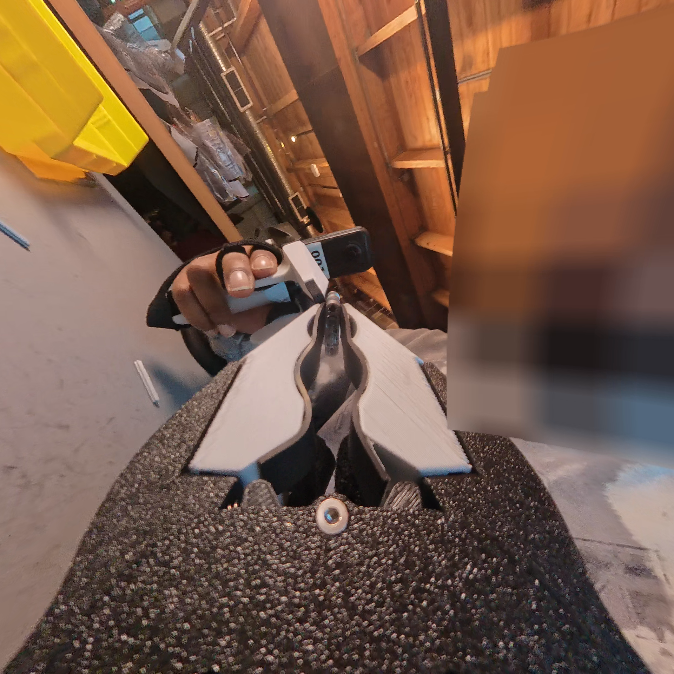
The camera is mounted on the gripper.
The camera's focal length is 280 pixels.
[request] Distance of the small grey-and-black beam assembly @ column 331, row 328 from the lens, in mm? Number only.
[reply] 134
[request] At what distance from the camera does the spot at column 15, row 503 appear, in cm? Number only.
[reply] 11
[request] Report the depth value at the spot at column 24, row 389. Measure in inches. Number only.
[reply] 5
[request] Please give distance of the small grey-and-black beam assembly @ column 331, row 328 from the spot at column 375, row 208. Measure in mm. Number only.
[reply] 4786
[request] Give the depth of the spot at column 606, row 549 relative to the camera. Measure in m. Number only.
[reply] 0.19
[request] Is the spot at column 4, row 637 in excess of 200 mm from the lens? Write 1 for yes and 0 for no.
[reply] 0
